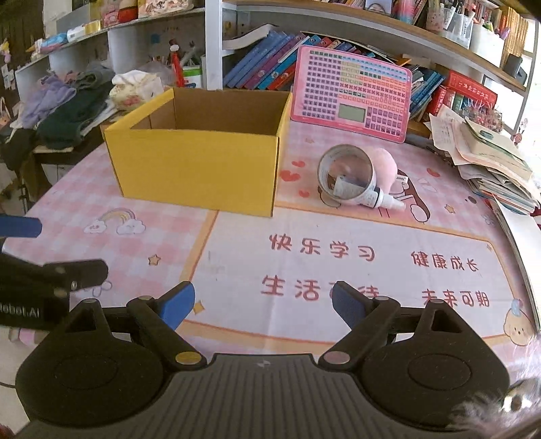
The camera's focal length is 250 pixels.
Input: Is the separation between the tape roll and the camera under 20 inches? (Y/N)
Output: Y.
